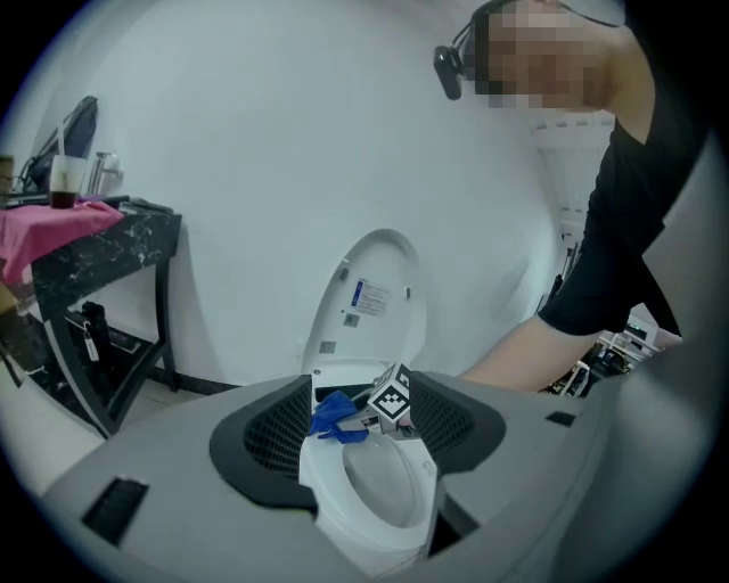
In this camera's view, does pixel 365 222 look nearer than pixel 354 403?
No

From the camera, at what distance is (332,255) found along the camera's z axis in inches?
21.99

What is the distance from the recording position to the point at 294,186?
475 mm

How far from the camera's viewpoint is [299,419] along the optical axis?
0.237ft

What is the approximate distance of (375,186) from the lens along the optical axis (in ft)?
1.787

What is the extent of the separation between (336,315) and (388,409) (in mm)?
310

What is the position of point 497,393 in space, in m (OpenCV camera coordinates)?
(0.053, 0.042, 0.053)

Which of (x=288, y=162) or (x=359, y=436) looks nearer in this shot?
(x=359, y=436)

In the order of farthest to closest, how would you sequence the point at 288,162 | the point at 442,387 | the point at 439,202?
the point at 439,202 > the point at 288,162 > the point at 442,387

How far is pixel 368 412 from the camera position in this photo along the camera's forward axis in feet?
0.951

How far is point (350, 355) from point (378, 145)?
0.757 metres

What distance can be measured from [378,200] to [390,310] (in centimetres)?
38.6

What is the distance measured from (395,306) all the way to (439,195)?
0.500 metres

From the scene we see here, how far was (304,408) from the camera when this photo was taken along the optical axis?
0.079 m

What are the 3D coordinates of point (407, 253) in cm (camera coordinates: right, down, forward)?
(14.1, -12.0, 55.9)

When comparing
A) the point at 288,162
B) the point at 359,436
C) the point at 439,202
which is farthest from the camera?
the point at 439,202

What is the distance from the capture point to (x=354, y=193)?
1.736ft

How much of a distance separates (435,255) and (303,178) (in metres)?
0.577

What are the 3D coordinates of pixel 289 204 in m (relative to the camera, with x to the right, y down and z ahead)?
(-0.238, -0.269, 0.487)

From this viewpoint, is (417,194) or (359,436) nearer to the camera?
(359,436)

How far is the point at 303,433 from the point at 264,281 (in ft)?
1.810

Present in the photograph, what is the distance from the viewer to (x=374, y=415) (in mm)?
281

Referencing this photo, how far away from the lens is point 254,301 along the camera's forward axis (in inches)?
21.23
